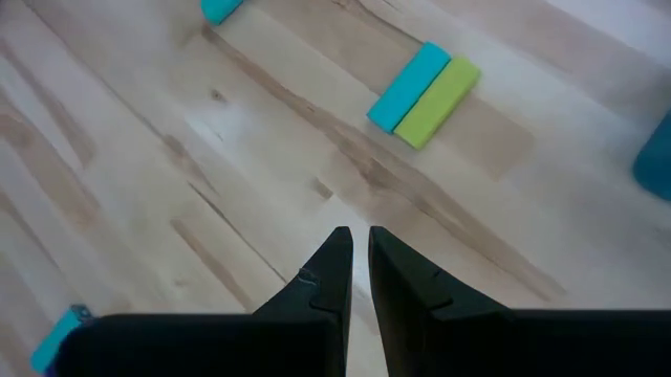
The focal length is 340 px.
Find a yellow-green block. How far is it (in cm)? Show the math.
Location: (455, 80)
Edge pixels: (406, 141), (470, 62)
Size in pixels = √((470 − 406)² + (141 − 62)²) = 102 px
Real size ≈ 7.6 cm
Distance from the camera = focal length × real size ÷ size in pixels = 340 × 7.6 ÷ 102 = 25.3 cm
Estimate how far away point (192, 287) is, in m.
0.322
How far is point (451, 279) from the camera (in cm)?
7.2
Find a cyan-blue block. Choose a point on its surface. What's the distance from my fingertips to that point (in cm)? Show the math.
Where the fingertips would meet: pixel (366, 243), depth ≈ 10.9 cm
Cyan-blue block: pixel (417, 74), depth ≈ 26.7 cm
Ahead = object depth − fingertip depth = 26.7 − 10.9 = 15.8 cm
Right of the fingertips ≈ 5.5 cm
Down from the fingertips ≈ -10.6 cm
Straight-line distance = √(ahead² + right² + down²) = √(15.8² + 5.5² + (-10.6)²) = 19.8 cm
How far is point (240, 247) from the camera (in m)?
0.312
